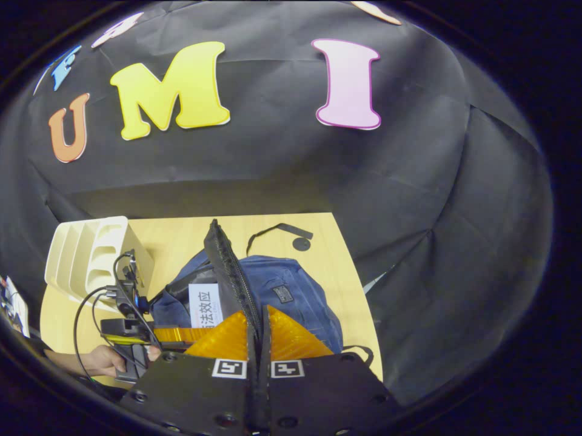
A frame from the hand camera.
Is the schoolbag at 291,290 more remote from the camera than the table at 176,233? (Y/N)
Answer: N.
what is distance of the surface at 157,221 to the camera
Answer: 63.1 cm.
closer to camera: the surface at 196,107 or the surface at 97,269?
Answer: The surface at 97,269.
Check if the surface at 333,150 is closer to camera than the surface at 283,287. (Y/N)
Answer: N.
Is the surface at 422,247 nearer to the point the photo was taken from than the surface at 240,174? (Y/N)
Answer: N.
